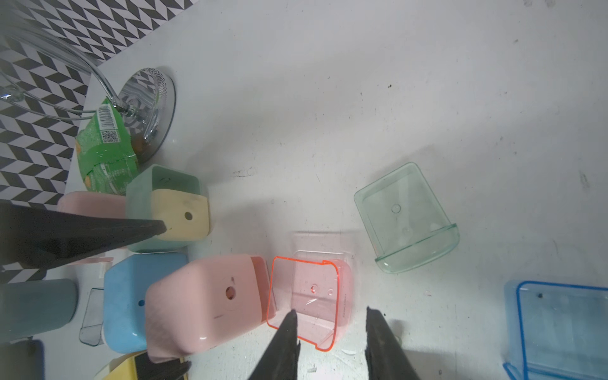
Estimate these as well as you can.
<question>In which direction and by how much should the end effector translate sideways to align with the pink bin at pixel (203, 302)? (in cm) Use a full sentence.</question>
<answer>In the left-right direction, the pink bin at pixel (203, 302) is displaced from the claw by 7.8 centimeters to the left.</answer>
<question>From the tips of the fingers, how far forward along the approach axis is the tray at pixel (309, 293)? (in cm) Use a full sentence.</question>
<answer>Counting only the direction the gripper points, the tray at pixel (309, 293) is ahead of the jaw tips by 6.6 centimeters.</answer>
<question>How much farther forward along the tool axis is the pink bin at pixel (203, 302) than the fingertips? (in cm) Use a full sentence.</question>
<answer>Depth-wise, along the approach, the pink bin at pixel (203, 302) lies in front of the fingers by 3.2 centimeters.</answer>
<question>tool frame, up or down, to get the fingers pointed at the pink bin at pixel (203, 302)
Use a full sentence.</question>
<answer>To aim directly at the pink bin at pixel (203, 302), the end effector must shift, in its own frame, down.</answer>
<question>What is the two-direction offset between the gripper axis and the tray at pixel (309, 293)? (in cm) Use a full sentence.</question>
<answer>In the gripper's frame, pointing the fingers straight at the tray at pixel (309, 293) calls for a shift of 1.0 centimeters to the left and 6.4 centimeters down.</answer>
